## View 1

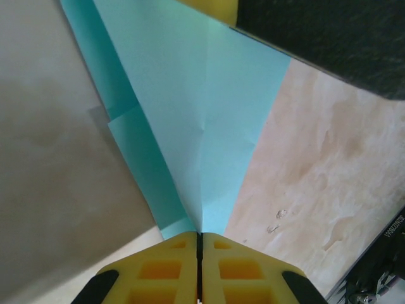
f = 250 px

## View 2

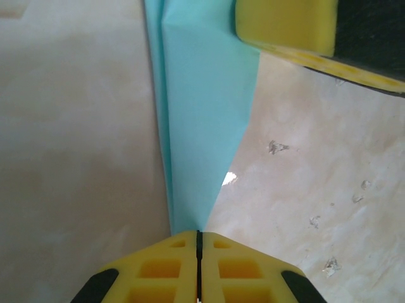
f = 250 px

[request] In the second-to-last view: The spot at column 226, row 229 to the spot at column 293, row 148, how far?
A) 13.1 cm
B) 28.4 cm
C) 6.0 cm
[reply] C
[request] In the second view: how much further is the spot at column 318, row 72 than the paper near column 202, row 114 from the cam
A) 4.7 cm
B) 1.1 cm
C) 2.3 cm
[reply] C
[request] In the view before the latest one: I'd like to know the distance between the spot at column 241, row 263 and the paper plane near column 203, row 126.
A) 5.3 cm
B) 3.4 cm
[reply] A
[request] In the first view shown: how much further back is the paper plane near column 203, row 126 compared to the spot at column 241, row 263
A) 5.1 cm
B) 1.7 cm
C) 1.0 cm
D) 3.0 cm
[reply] D
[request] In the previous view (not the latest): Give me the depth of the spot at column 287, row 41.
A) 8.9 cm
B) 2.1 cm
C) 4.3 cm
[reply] C
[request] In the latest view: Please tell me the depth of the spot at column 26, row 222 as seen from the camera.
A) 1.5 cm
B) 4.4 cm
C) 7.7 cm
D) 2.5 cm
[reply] C
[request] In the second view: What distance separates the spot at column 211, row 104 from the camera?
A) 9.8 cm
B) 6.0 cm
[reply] A
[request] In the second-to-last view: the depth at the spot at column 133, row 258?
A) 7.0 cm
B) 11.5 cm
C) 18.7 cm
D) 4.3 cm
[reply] A
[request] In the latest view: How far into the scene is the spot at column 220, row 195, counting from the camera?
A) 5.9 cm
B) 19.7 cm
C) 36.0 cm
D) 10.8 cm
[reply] D
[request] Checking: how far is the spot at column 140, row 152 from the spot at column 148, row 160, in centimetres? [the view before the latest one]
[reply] 0.4 cm
